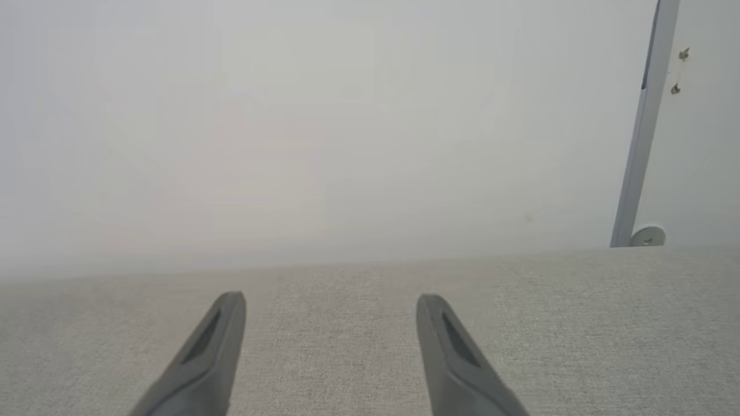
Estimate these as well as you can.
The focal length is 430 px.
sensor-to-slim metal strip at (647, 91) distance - 53.5 cm.
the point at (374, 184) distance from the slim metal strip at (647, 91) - 32.7 cm.
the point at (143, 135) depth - 49.1 cm.
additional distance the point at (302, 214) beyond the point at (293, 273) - 14.2 cm.
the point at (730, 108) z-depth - 54.9 cm.
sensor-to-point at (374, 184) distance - 52.9 cm.
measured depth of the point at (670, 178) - 58.6 cm.
